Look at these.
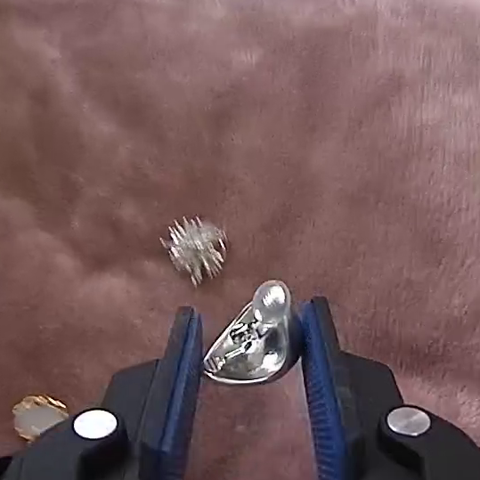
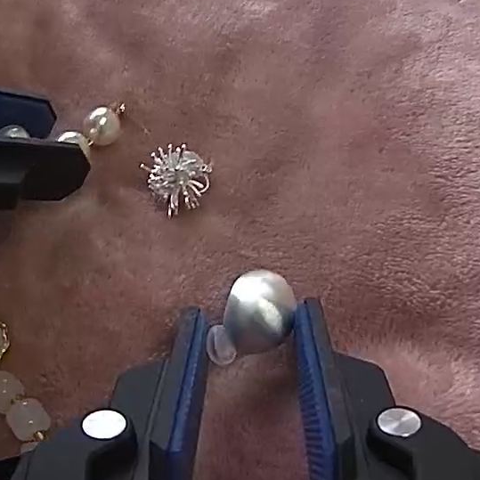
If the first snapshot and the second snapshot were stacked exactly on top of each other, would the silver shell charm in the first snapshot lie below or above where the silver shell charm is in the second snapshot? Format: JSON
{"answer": "below"}

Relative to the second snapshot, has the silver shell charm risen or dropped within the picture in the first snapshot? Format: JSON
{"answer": "dropped"}

